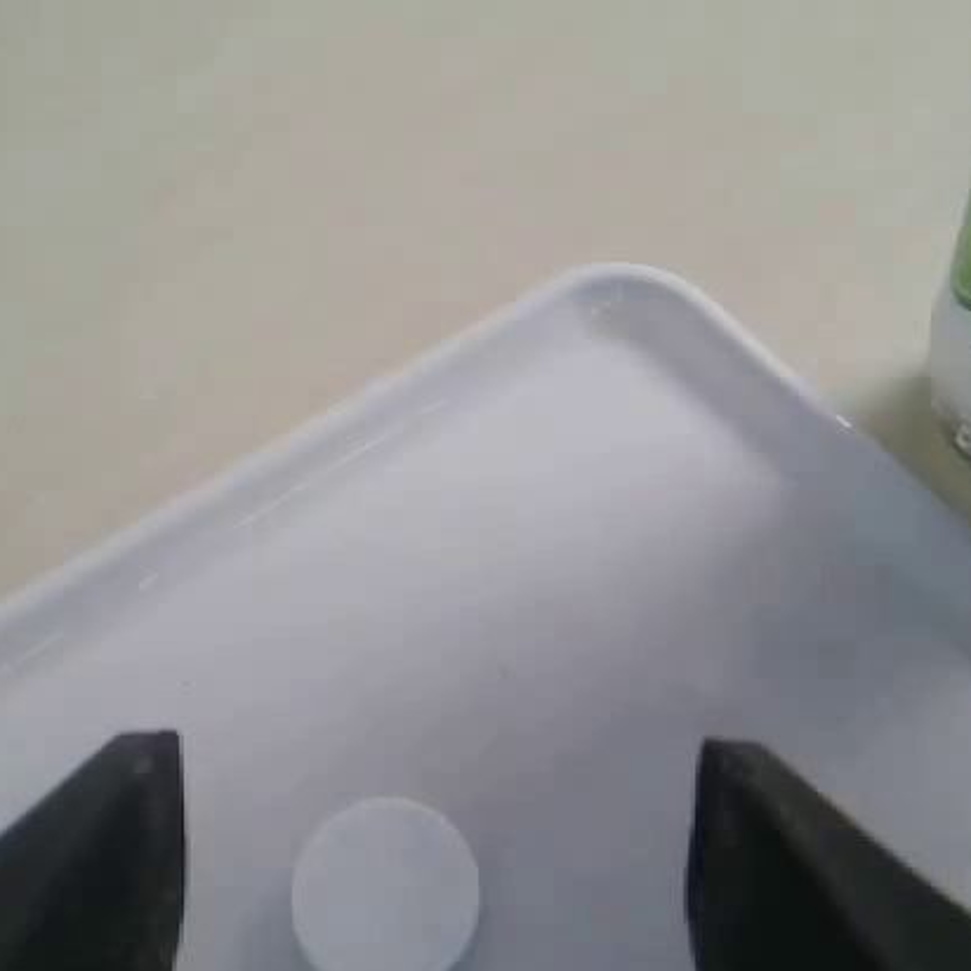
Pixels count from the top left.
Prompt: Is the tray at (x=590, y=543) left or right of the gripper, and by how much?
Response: right 3.8cm

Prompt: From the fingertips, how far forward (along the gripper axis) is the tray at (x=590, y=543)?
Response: 17.5cm

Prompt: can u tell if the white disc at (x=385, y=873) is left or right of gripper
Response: left

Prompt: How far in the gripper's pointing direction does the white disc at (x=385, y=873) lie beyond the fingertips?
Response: 10.3cm

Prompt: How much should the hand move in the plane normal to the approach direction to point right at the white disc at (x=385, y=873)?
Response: left 1.2cm, then down 8.6cm

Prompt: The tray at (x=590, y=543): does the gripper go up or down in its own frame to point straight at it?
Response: down

